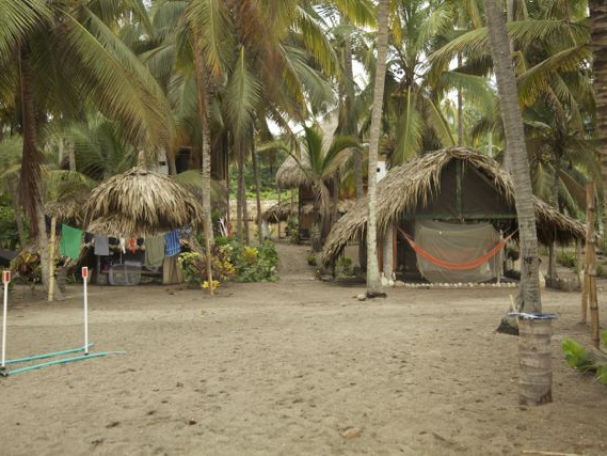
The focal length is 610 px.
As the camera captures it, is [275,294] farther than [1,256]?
No

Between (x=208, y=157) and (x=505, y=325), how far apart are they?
27.8 ft

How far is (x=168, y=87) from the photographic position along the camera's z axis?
58.2 feet

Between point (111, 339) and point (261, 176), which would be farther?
point (261, 176)

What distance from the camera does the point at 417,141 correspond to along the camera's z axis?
16511 mm

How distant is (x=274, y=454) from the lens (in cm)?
372

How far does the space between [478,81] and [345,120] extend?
15.6ft

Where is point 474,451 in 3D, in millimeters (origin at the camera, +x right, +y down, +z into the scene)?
(1023, 1337, 3645)

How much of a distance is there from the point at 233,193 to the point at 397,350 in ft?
109

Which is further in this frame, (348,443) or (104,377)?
(104,377)

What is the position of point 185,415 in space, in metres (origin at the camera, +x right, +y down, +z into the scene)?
(-0.87, 1.38, 4.43)

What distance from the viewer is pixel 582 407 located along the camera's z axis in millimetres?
4320

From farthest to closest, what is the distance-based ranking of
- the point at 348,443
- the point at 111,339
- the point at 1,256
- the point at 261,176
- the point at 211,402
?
1. the point at 261,176
2. the point at 1,256
3. the point at 111,339
4. the point at 211,402
5. the point at 348,443

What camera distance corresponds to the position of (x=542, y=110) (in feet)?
60.1

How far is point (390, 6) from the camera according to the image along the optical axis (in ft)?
40.6

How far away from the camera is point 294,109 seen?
15.6 m

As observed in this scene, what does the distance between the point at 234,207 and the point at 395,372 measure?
980 inches

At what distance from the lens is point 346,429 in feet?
13.4

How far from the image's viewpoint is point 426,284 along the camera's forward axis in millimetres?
13992

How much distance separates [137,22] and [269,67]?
10.1 metres

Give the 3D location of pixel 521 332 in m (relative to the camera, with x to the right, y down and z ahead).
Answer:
(1.58, 0.76, 4.43)

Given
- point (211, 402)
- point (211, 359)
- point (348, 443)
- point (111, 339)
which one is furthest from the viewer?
point (111, 339)

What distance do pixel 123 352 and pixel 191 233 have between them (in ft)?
28.4
